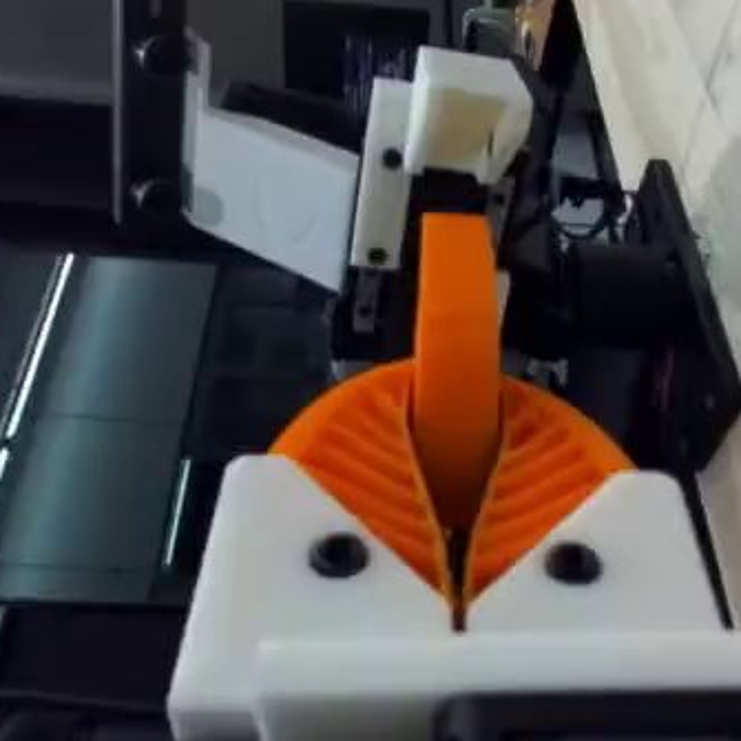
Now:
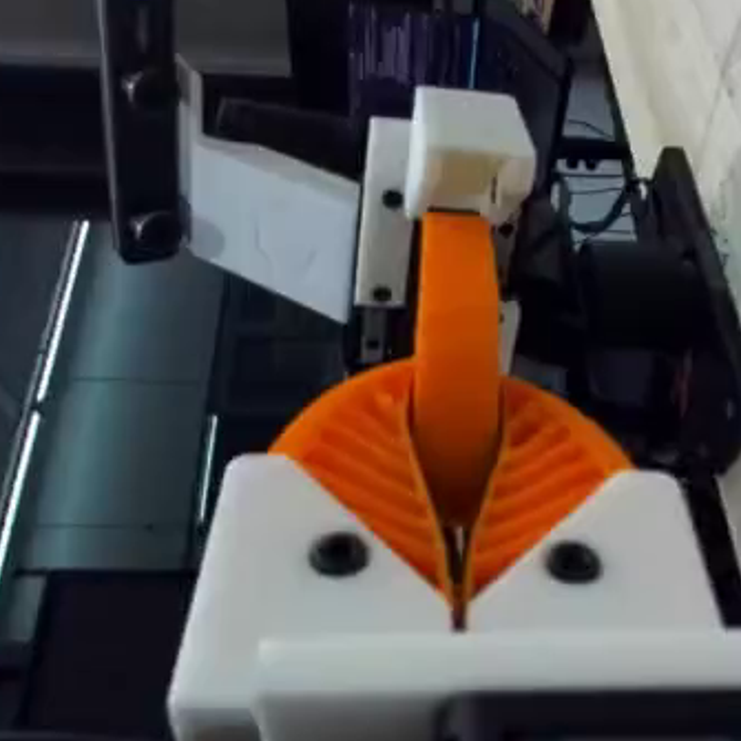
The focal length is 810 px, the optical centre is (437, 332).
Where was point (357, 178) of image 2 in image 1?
[357, 147]
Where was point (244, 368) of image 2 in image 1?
[221, 409]
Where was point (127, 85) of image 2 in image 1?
[138, 52]
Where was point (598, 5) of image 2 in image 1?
[588, 35]
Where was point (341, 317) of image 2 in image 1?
[335, 285]
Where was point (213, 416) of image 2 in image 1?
[186, 458]
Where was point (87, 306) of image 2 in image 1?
[65, 340]
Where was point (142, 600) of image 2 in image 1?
[105, 636]
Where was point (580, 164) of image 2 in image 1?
[566, 201]
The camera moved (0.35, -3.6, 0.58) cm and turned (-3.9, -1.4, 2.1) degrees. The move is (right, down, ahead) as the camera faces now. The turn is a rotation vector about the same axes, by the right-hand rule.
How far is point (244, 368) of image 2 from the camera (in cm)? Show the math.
In image 1: (221, 409)
Lens distortion: small
Without the rotation = (221, 409) rotated by (3.9, 1.4, -2.1) degrees = (245, 361)
Parallax in y = 361 − 368 = -7 px, too small to triangulate
Depth by eye ≈ 357.7 cm
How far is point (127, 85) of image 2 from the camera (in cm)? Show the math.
In image 1: (138, 52)
Lens distortion: small
Without the rotation = (138, 52) rotated by (3.9, 1.4, -2.1) degrees = (142, 3)
Parallax in y = 3 − 85 = -82 px
Pixels from centre = 3 − 332 = -329 px
Depth = (focal length × move down − pixels from centre × move ahead) ÷ parallax = (810 × (-3.6) − (-329) × 0.58) ÷ (-82) = (-2916 − (-190.82)) ÷ (-82) = -2725.18 ÷ (-82) = 33.2 cm
